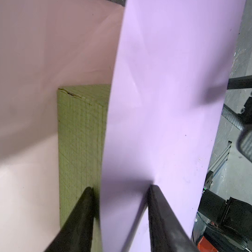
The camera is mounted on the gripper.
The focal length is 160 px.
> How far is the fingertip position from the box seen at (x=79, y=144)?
Around 39 millimeters, I'd say.
